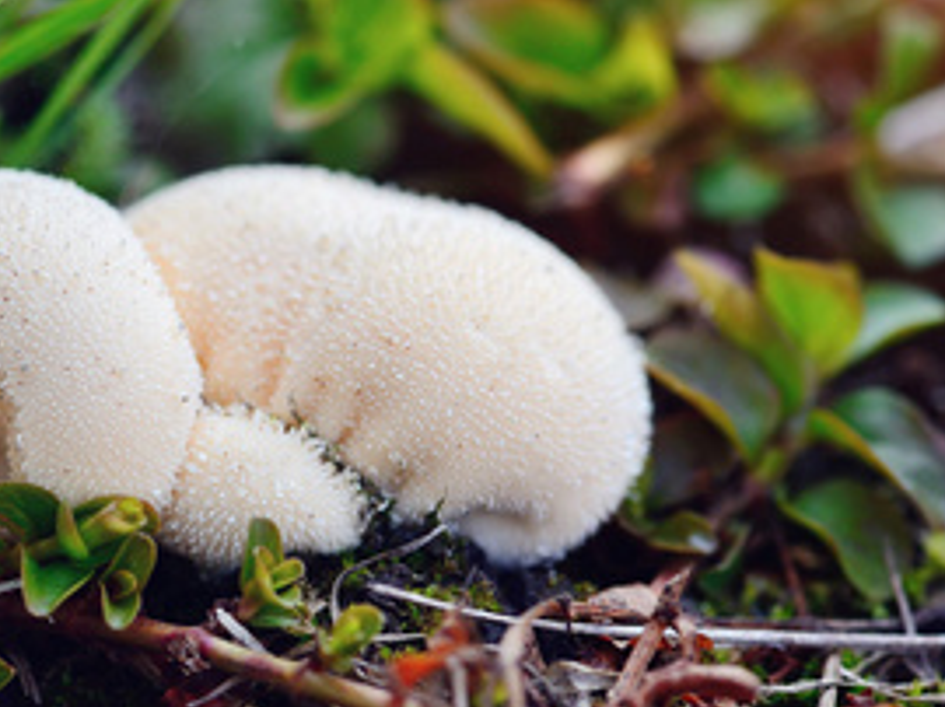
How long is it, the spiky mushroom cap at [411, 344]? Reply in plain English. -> It comes to about 1.7 in.
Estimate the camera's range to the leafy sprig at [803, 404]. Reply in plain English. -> Roughly 6.3 in.
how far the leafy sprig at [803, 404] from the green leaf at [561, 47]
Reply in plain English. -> I'd say 1.8 in.
